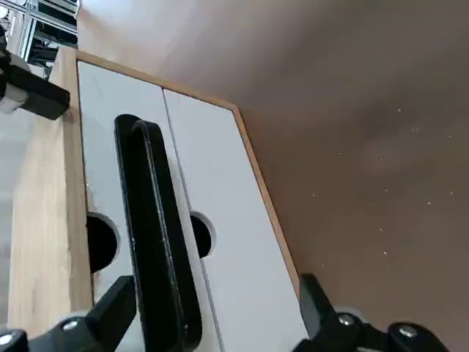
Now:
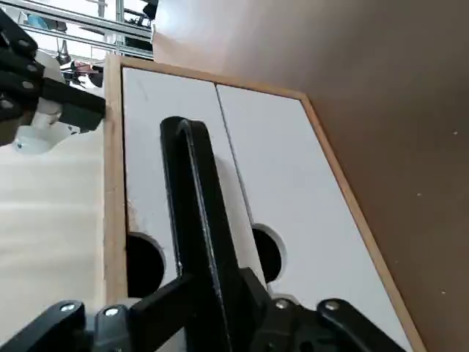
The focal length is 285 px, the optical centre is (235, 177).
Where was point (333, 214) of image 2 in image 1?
[252, 204]
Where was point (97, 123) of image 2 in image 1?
[60, 113]
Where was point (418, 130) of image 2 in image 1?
[315, 146]
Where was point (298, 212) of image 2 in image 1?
[226, 201]
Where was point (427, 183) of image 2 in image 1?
[318, 185]
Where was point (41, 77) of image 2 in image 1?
[9, 63]
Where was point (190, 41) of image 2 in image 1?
[125, 31]
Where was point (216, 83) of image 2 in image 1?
[163, 88]
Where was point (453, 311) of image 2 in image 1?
[326, 273]
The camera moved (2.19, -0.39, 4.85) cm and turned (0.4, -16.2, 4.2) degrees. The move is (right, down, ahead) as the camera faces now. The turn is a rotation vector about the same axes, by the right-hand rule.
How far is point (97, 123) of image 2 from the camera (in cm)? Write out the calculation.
Same point in image 1: (60, 113)
Lens distortion: small
Without the rotation = (60, 113) rotated by (-0.4, 16.2, -4.2) degrees = (153, 131)
Shift in x = 153 - 97 = 56 px
Pixels from centre = 153 - 235 = -82 px
Depth = (focal length * move right - pixels from centre * move ahead) / shift = (285 * 2.19 - (-82) * 4.85) / 56 = (624.15 - (-397.7)) / 56 = 1021.85 / 56 = 18.2 cm
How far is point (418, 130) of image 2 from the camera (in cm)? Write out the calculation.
Same point in image 1: (315, 146)
Lens distortion: small
Without the rotation = (315, 146) rotated by (-0.4, 16.2, -4.2) degrees = (409, 134)
Shift in x = 409 - 418 = -9 px, too small to triangulate
Depth: about 21.0 cm
